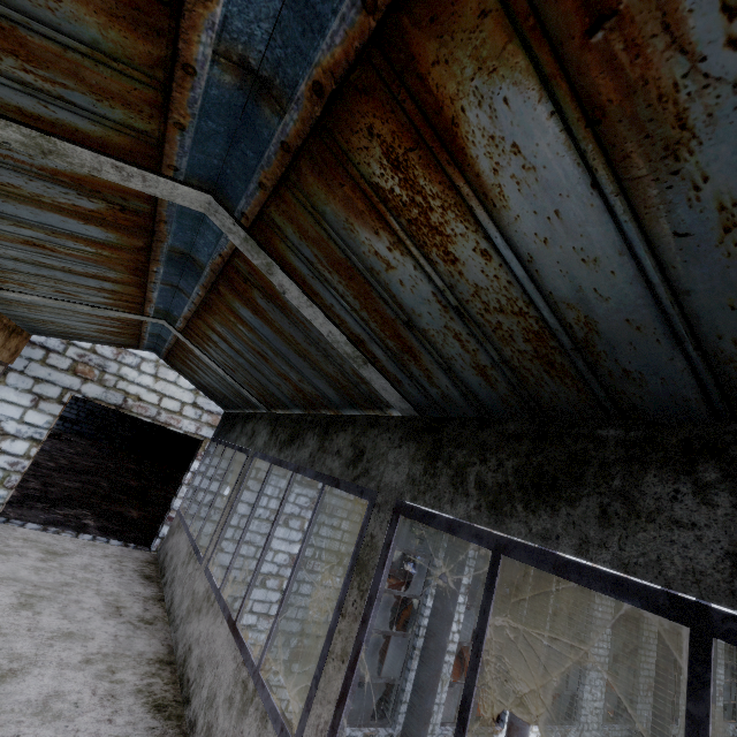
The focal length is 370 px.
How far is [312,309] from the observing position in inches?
87.4

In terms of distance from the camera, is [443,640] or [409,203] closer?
[409,203]

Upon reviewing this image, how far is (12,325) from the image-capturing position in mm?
5332

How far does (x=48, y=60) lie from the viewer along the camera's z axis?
4.08ft

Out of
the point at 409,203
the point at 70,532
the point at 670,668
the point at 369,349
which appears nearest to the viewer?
the point at 409,203

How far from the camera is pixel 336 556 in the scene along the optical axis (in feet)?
29.4

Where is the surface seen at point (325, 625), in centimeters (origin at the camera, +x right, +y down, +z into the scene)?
(-101, 603, 864)

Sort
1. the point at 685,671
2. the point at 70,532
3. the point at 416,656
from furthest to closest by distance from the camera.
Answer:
1. the point at 685,671
2. the point at 416,656
3. the point at 70,532

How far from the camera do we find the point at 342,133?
1.23 meters

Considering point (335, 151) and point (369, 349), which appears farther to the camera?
point (369, 349)

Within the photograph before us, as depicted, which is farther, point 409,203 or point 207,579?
point 207,579

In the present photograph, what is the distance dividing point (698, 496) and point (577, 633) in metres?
19.1

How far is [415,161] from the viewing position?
45.6 inches

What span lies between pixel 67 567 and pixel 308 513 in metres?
4.50

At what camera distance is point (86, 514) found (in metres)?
7.84

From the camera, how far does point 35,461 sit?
36.1 feet

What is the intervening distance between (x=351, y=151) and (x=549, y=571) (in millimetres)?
1738

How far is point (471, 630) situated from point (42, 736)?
31028 millimetres

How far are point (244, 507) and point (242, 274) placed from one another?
6.81 metres

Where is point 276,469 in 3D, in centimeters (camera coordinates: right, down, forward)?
(-208, 229, 838)

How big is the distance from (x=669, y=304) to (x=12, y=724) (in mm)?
4674

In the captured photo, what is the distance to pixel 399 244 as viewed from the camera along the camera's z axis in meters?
1.46

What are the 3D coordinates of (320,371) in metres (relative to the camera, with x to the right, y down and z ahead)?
(-0.39, 0.02, 2.98)
